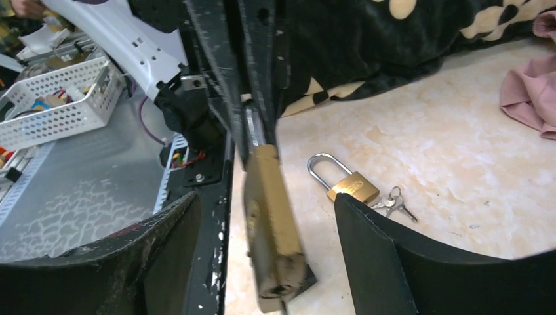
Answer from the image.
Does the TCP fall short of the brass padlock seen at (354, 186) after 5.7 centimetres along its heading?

Yep

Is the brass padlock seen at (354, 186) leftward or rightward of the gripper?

Right

